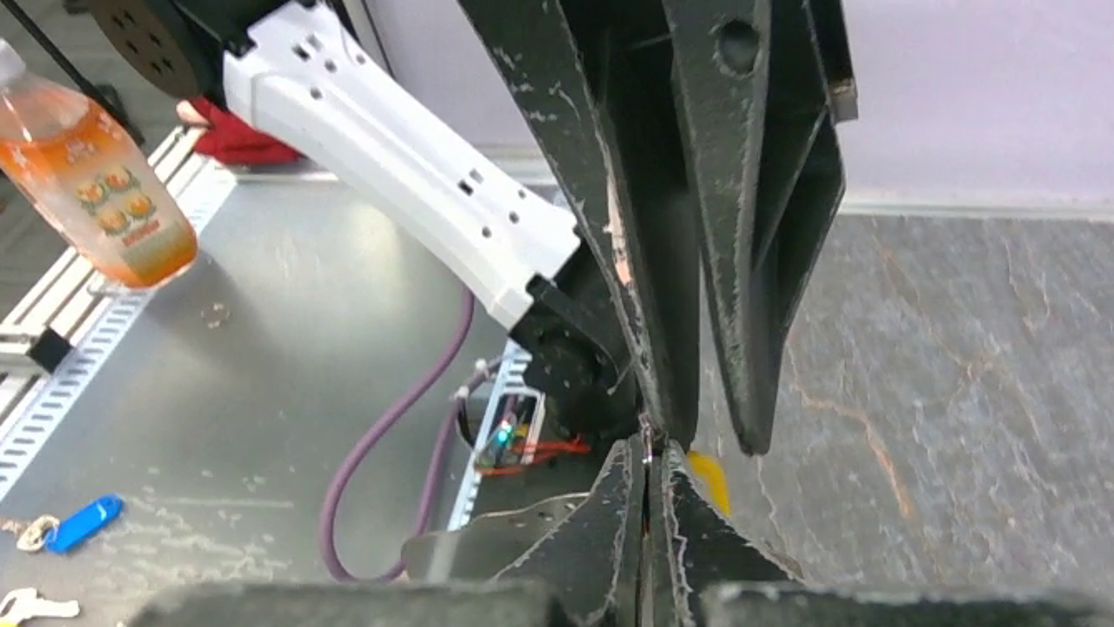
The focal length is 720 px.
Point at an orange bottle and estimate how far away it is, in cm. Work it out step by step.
Location: (60, 145)
Edges: (27, 196), (116, 120)
Size in pixels = √((116 - 27)² + (196 - 120)²) = 117 px
Actual size ≈ 8.6 cm
Depth = focal length × actual size / size in pixels = 720 × 8.6 / 117 = 52.9 cm
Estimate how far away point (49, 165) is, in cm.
52.2
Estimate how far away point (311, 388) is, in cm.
55.3
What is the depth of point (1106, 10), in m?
0.55
